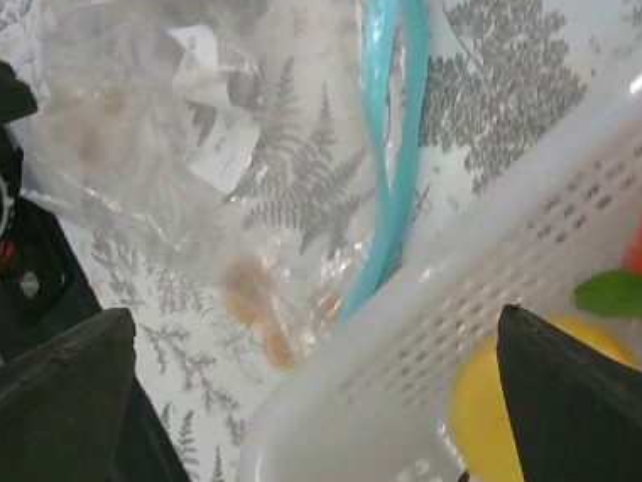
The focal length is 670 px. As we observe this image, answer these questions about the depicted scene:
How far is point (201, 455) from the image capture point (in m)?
0.423

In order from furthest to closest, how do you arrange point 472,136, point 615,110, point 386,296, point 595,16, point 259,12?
point 259,12 → point 472,136 → point 595,16 → point 386,296 → point 615,110

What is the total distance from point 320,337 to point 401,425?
0.083 m

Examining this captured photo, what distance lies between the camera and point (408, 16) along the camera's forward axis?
0.294 meters

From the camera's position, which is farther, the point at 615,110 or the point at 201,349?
the point at 201,349

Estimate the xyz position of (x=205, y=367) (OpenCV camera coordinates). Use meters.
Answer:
(-0.073, 0.080, 0.421)

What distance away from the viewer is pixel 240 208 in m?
0.406

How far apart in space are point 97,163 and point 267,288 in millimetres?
175

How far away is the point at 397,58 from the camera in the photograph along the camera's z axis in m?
0.315

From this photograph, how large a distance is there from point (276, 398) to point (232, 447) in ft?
0.541

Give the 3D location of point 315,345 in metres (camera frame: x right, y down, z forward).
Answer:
(-0.003, 0.059, 0.377)

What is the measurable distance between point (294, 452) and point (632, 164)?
0.165 meters

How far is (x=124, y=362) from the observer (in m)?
0.140

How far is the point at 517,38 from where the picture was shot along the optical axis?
0.316m

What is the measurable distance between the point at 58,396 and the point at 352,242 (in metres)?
0.267

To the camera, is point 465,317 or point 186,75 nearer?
point 465,317

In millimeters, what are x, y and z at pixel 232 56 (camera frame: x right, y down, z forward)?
(-55, -114, 410)

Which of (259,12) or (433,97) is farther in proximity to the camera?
(259,12)

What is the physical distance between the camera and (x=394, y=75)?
32.2cm

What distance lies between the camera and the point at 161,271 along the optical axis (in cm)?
44.2

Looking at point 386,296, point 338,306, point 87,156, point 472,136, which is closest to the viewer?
point 386,296

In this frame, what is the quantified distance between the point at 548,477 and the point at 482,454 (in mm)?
143

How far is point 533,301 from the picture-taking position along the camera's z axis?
0.261 meters
